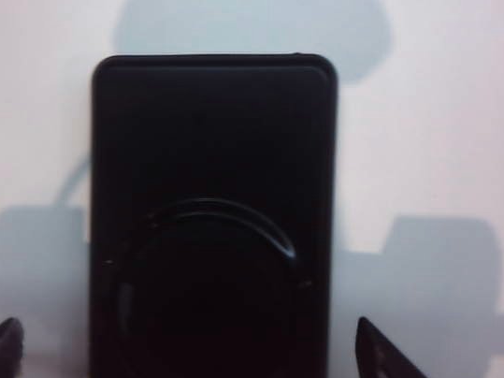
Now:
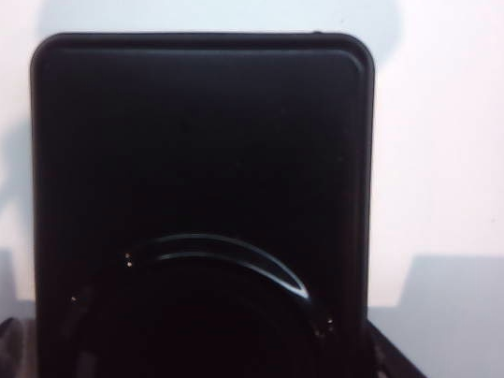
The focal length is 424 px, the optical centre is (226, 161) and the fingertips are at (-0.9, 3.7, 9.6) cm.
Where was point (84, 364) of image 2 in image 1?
[124, 292]
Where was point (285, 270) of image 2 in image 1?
[273, 227]
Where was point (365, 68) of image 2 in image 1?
[329, 80]
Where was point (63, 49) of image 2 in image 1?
[114, 67]
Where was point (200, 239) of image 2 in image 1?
[209, 202]
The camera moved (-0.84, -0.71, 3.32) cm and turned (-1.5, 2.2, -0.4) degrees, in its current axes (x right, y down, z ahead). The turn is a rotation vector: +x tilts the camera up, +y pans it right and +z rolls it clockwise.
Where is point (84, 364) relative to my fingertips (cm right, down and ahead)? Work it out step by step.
Same point in image 1: (124, 292)
Lens distortion: small
With the camera's turn undone = (124, 292) rotated by (1.5, -2.2, 0.4) degrees = (107, 280)
Disparity in y = 280 - 364 = -84 px
Pixels from centre = 280 - 161 = 119 px
Depth = (focal length * move down - pixels from centre * move ahead) / disparity = (424 * (-0.71) - 119 * 3.32) / (-84) = (-301.04 - 395.08) / (-84) = -696.12 / (-84) = 8.3 cm
Right of the camera = (x - centre x) * depth / focal length = (84 - 226) * 8.3 / 424 = -2.8 cm
Down from the camera = (y - centre y) * depth / focal length = (364 - 161) * 8.3 / 424 = 4.0 cm
From the fingertips = (right, down, depth) - fingertips = (-2.8, 4.0, 8.3) - (-0.9, 3.7, 9.6) = (-1.9, 0.3, -1.3) cm
If I closed now, would that point be between the fingertips? yes
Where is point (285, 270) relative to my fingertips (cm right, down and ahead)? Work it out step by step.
Same point in image 1: (273, 227)
Lens distortion: small
With the camera's turn undone = (273, 227) rotated by (1.5, -2.2, 0.4) degrees = (256, 216)
Disparity in y = 216 - 270 = -54 px
Pixels from centre = 216 - 161 = 55 px
Depth = (focal length * move down - pixels from centre * move ahead) / disparity = (424 * (-0.71) - 55 * 3.32) / (-54) = (-301.04 - 182.6) / (-54) = -483.64 / (-54) = 9.0 cm
Right of the camera = (x - centre x) * depth / focal length = (285 - 226) * 9.0 / 424 = 1.3 cm
Down from the camera = (y - centre y) * depth / focal length = (270 - 161) * 9.0 / 424 = 2.3 cm
From the fingertips = (right, down, depth) - fingertips = (1.3, 2.3, 9.0) - (-0.9, 3.7, 9.6) = (2.2, -1.4, -0.6) cm
If I closed now, would that point be between the fingertips? maybe
